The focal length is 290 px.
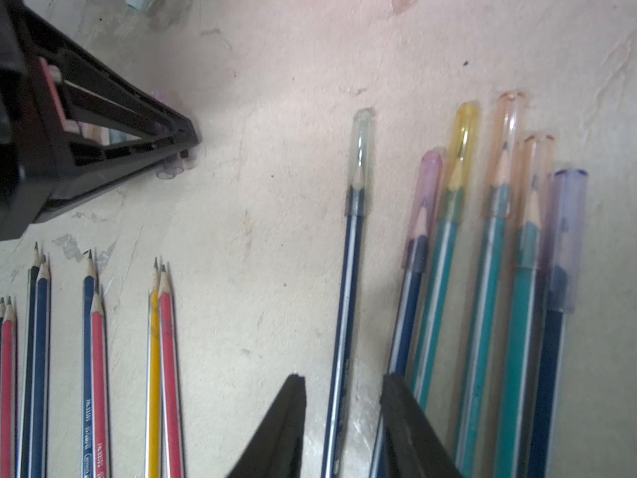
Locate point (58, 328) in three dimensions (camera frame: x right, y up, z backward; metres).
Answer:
(-0.181, -0.058, -0.220)

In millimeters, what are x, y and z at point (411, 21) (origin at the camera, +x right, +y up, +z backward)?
(46, 99, -135)

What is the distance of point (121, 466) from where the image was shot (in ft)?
0.582

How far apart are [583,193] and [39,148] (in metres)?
0.189

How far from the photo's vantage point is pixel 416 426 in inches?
2.76

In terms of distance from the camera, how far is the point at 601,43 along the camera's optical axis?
10.0cm

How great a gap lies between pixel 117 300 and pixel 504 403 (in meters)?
0.218

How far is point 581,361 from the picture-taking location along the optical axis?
9.2cm

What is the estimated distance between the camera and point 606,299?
0.091 m

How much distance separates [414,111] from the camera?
12.8 centimetres

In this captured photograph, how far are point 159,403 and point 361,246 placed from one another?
137 millimetres

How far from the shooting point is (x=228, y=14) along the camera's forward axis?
0.189 metres

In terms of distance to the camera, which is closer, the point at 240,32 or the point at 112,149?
the point at 112,149

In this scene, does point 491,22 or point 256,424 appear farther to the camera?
point 256,424

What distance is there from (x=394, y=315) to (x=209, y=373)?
0.103m

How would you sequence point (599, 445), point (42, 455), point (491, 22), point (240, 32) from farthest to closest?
point (42, 455), point (240, 32), point (491, 22), point (599, 445)

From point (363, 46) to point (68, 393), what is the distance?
0.270 m

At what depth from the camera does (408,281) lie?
11.5 cm

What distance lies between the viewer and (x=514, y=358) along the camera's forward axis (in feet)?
0.314

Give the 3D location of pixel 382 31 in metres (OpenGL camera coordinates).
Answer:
(0.033, 0.098, -0.141)

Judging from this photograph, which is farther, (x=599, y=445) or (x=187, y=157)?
(x=187, y=157)

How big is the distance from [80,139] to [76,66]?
37 mm

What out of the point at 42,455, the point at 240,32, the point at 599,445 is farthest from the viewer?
the point at 42,455
